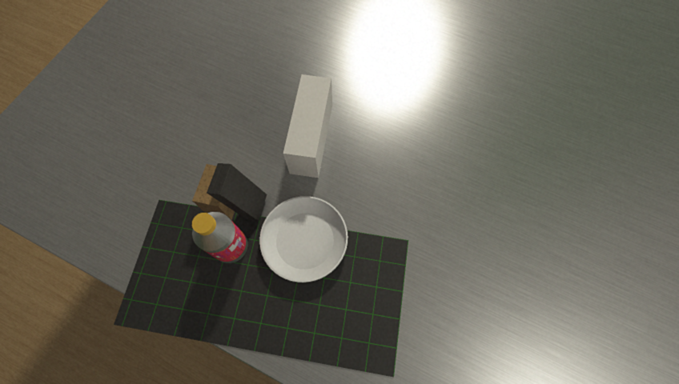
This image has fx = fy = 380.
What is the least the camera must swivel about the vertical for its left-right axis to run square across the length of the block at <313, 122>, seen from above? 10°
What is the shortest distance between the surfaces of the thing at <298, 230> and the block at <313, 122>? 5 centimeters
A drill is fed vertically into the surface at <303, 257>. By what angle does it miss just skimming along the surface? 90°
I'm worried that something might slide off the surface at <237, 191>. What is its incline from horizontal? 72°
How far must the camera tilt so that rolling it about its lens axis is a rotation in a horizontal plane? 21°
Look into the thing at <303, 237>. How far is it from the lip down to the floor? 2 centimeters
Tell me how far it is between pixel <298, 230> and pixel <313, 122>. 19 centimeters
